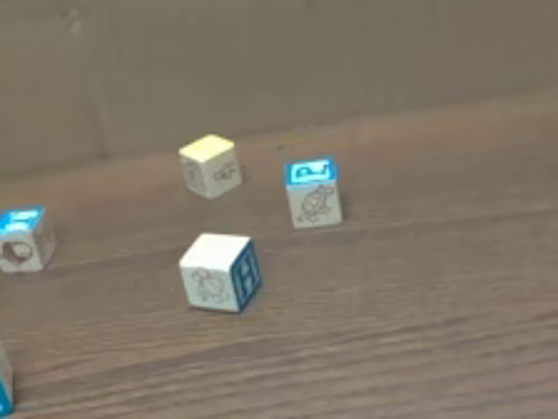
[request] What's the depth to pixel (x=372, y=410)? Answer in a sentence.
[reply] Its depth is about 36.2 centimeters.
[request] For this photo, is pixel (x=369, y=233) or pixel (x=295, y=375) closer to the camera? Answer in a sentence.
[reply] The closer one is pixel (x=295, y=375).
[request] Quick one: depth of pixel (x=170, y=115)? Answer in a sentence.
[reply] It's roughly 62.9 centimeters from the lens.
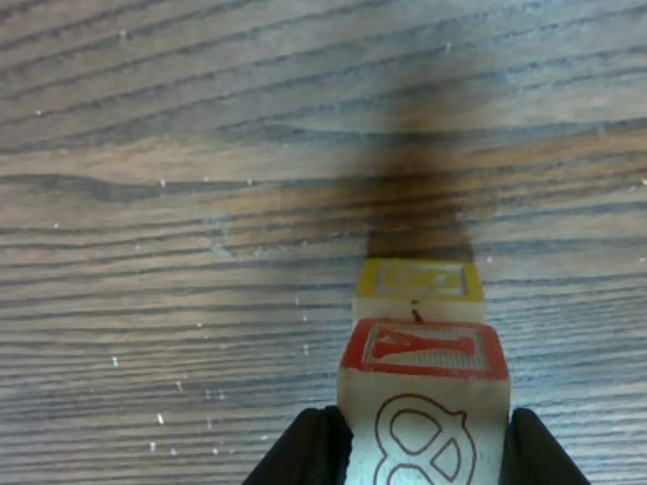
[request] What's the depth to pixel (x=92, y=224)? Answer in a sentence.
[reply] Its depth is about 16.3 centimeters.
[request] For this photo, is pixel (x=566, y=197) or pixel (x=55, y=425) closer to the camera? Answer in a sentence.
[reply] The closer one is pixel (x=566, y=197).
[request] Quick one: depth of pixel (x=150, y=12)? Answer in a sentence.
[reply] It's roughly 14.4 centimeters from the lens.
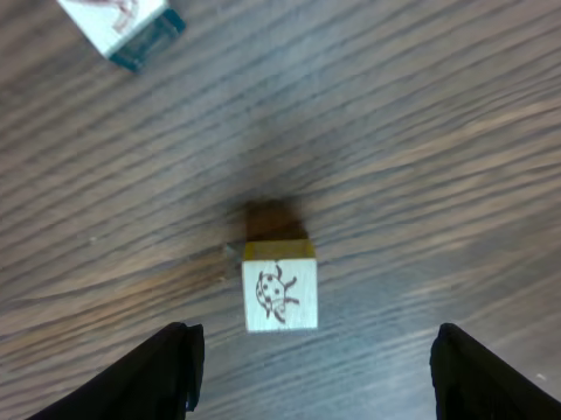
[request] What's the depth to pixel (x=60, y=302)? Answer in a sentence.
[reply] Its depth is about 18.6 centimeters.
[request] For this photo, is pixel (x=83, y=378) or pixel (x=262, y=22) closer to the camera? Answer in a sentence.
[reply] The closer one is pixel (x=262, y=22).
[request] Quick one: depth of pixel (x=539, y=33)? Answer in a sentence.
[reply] It's roughly 16.3 centimeters from the lens.
